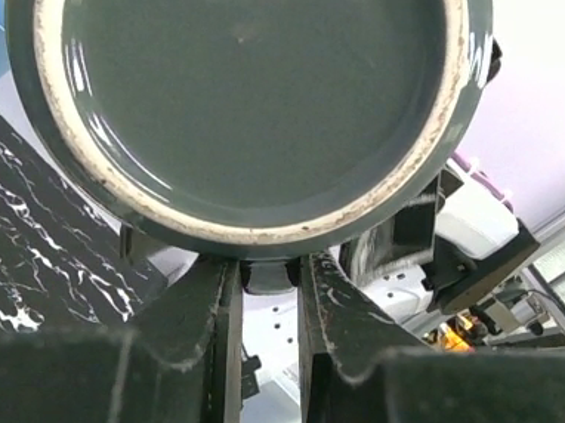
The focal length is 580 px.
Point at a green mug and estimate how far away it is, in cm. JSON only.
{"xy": [252, 3], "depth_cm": 9.3}
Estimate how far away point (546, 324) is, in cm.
102.4
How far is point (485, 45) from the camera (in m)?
0.10
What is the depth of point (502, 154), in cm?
79.3
